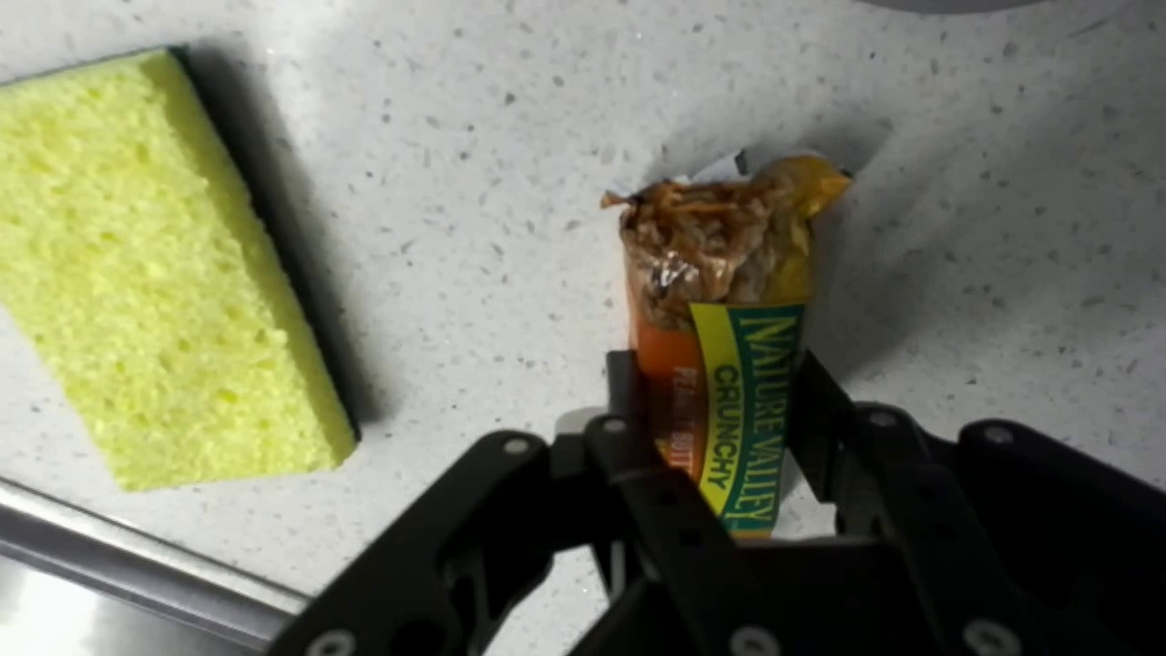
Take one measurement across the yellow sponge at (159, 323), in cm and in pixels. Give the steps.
Real size ≈ 10.6 cm
Edges: (48, 76), (229, 479)
Size in pixels = √((229 − 48)² + (479 − 76)²) = 442 px
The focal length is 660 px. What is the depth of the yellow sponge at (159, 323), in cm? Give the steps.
Distance = focal length × real size ÷ size in pixels = 660 × 10.6 ÷ 442 = 15.8 cm
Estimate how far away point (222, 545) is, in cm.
23.1
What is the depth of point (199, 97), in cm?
14.6
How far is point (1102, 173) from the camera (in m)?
0.15
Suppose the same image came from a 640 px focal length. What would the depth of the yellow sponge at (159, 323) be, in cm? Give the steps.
Distance = focal length × real size ÷ size in pixels = 640 × 10.6 ÷ 442 = 15.3 cm
